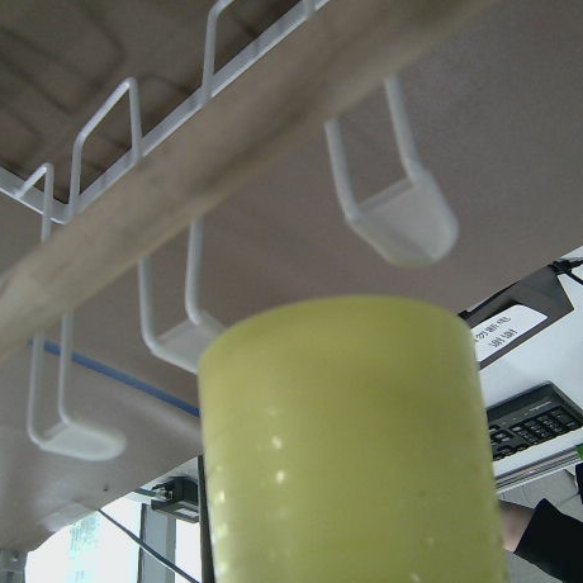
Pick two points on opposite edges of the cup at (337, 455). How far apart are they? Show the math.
Physical size ≈ 5.7 cm
Opposite edges: (206, 468), (488, 442)
Size in pixels = √((488 - 206)² + (468 - 442)²) = 283 px
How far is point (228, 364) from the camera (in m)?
0.11
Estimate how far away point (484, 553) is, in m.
0.10
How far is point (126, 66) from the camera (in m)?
0.26
